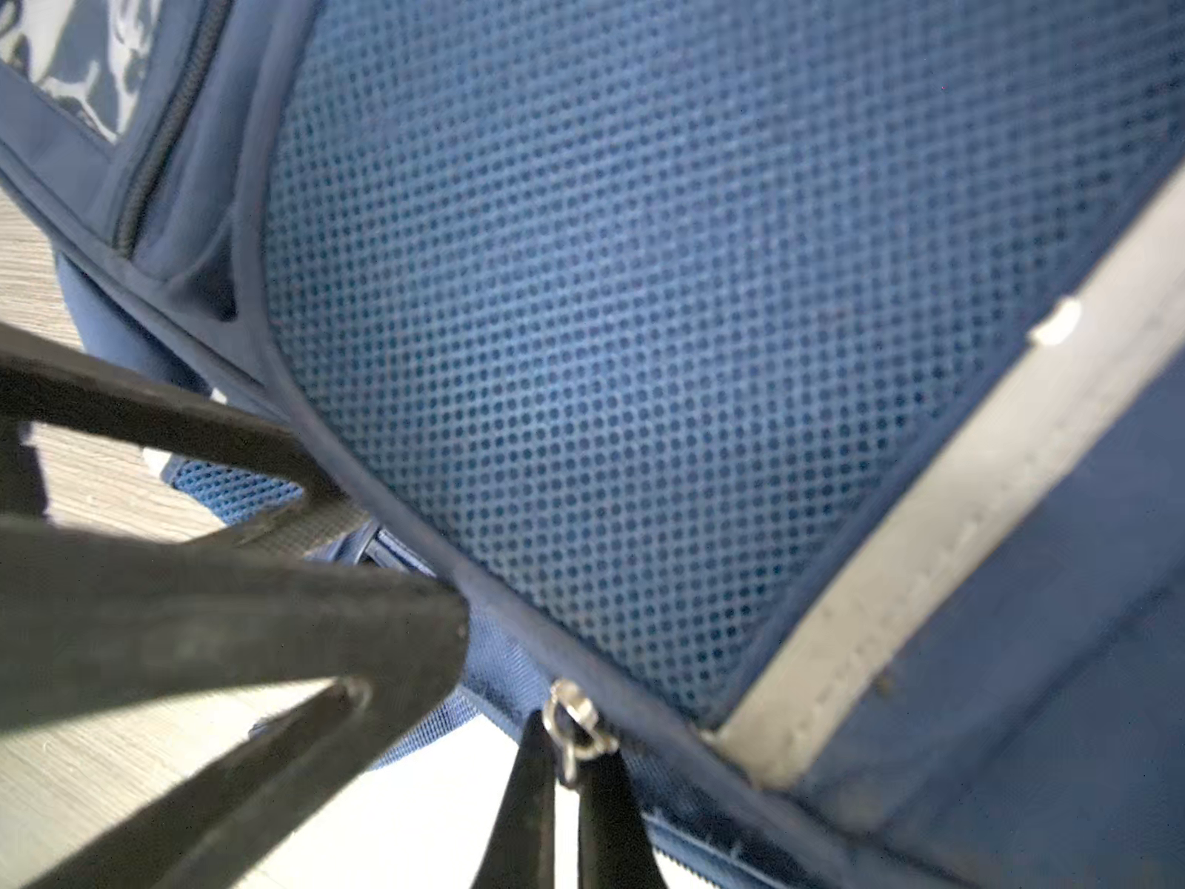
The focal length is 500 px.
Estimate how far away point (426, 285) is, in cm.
7.7
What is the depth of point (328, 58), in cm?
7.5
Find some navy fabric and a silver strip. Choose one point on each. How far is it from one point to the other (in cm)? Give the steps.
Navy fabric: at (655, 251), depth ≈ 6.6 cm
Silver strip: at (995, 479), depth ≈ 5.7 cm
Difference in the image plane ≈ 4.7 cm
Depth difference = 6.6 - 5.7 = 0.9 cm
Total distance = √(difference in the image plane² + depth difference²) = √(4.7² + 0.9²) = 4.8 cm
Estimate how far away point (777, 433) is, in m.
0.062
